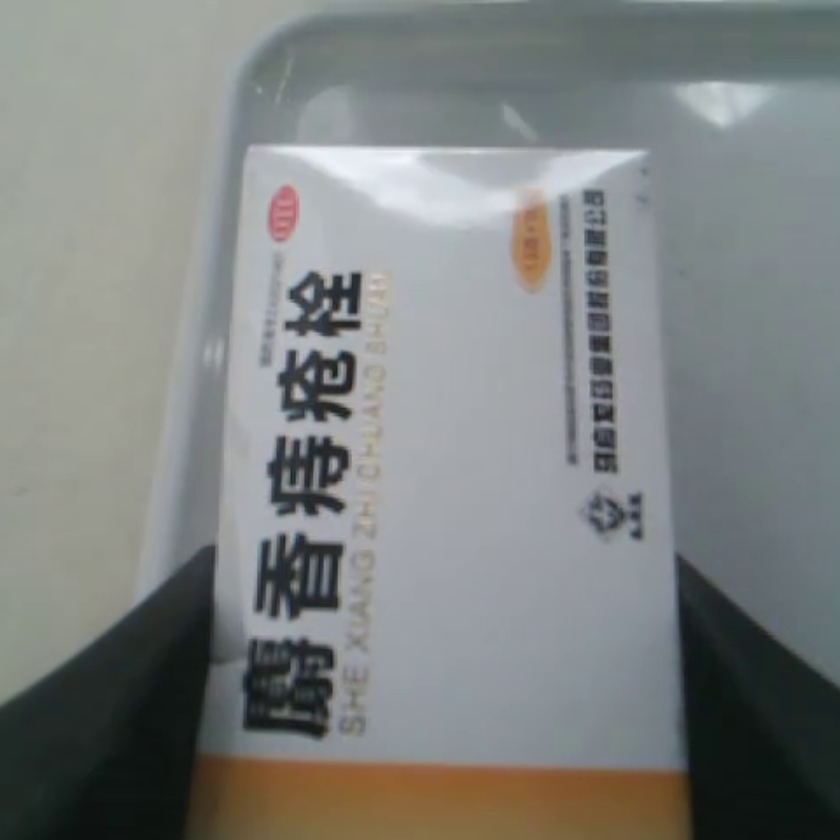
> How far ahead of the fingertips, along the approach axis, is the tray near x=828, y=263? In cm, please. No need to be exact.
10 centimeters
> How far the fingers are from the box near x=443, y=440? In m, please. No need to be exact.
0.03 meters
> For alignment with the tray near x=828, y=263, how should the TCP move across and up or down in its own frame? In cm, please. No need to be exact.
Right: 9 centimeters and up: 3 centimeters
